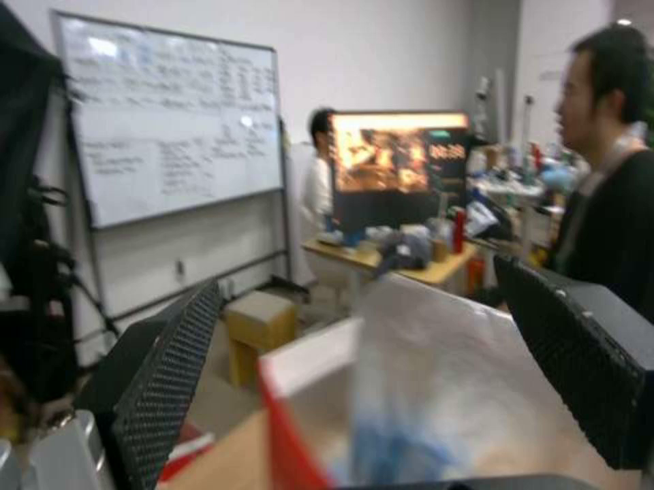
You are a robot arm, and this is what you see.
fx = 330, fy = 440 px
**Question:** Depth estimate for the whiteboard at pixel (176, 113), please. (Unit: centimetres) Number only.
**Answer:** 221.9

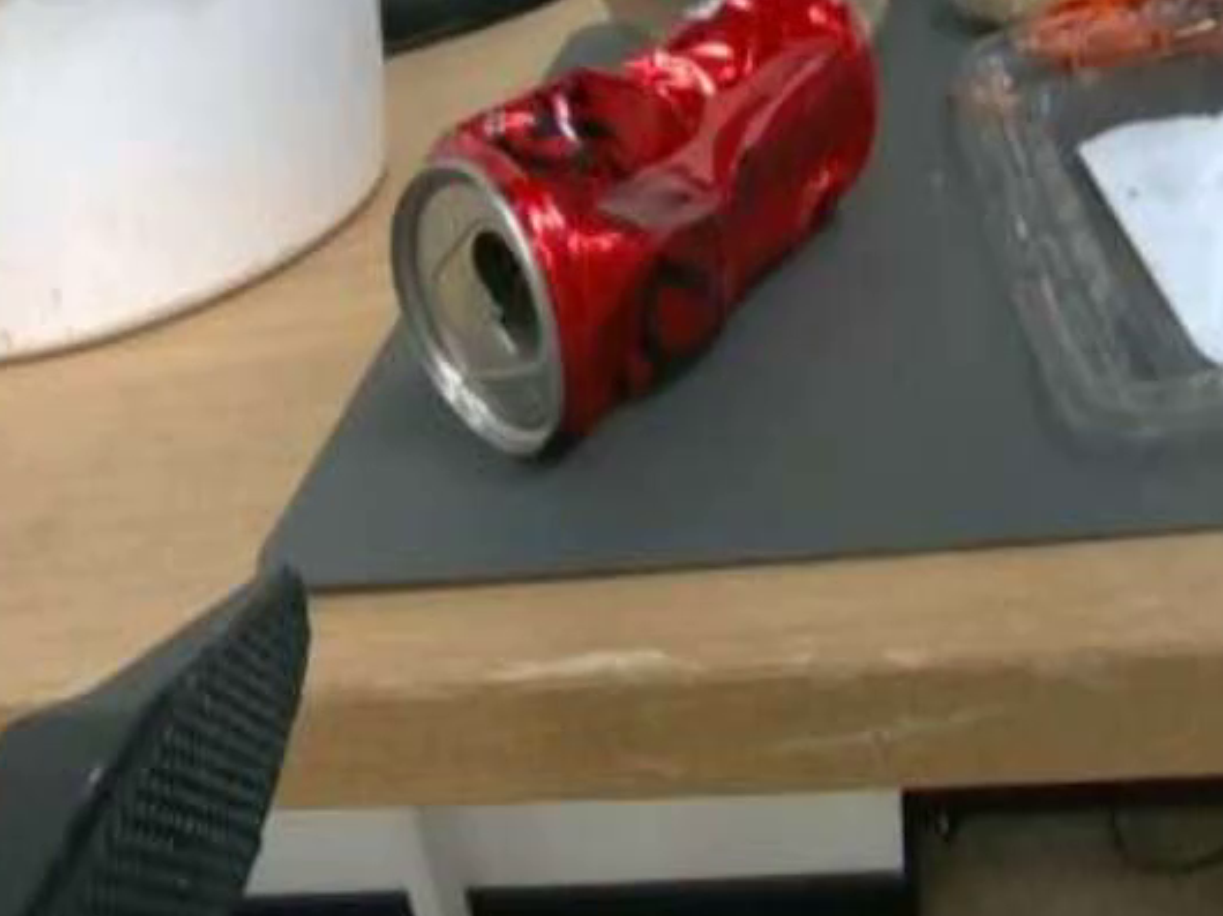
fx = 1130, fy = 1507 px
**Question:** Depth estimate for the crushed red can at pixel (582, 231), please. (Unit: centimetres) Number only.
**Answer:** 24.5

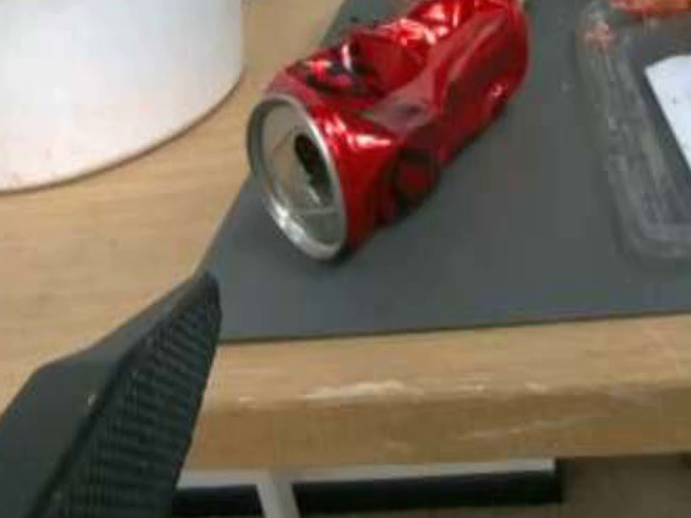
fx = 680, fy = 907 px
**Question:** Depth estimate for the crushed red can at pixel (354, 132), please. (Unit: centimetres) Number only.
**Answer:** 25.7

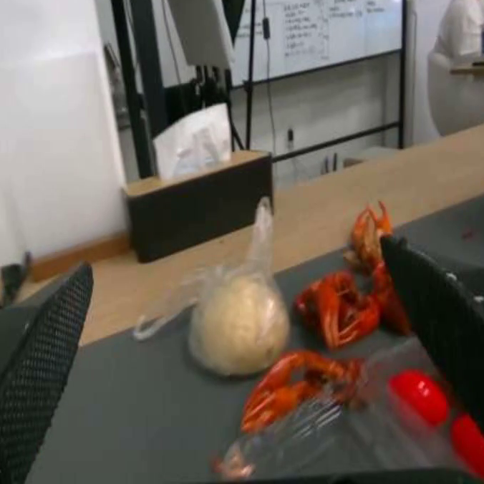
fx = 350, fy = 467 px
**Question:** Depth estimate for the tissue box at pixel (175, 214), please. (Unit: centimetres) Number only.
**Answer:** 49.5

